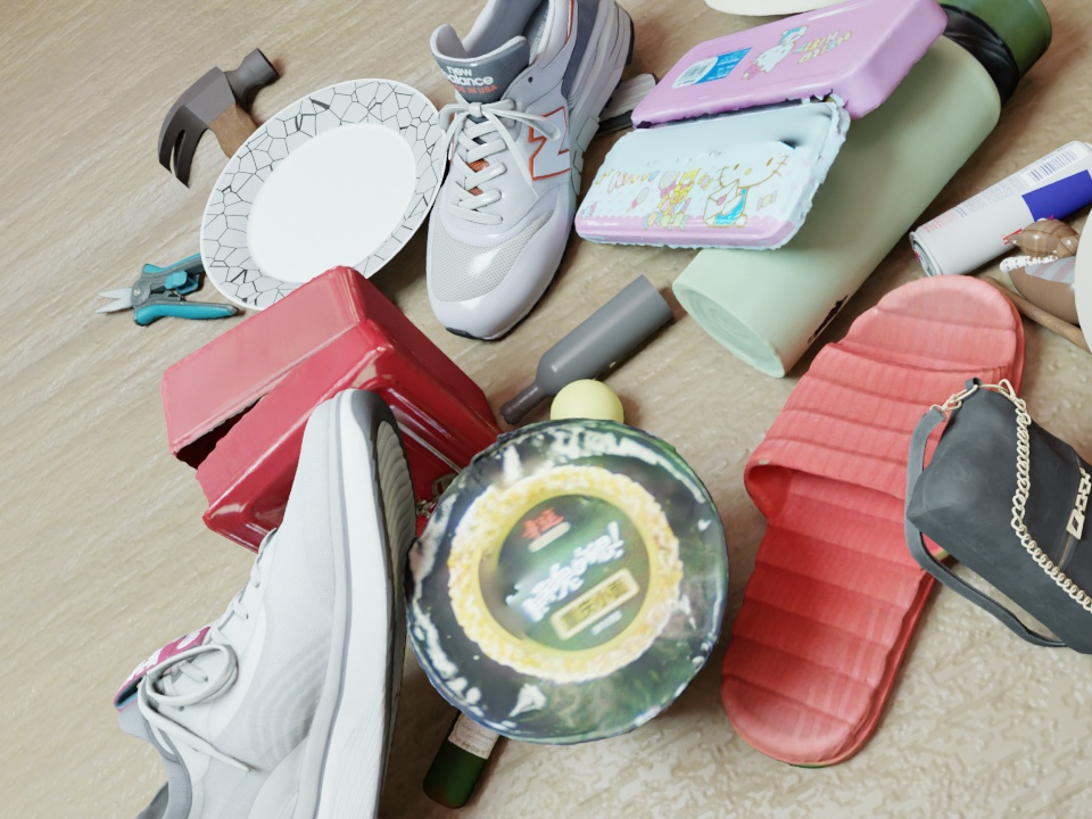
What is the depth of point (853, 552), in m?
0.454
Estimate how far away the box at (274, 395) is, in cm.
55.7
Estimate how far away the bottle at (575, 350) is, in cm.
59.6
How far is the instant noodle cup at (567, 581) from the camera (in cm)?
47.9
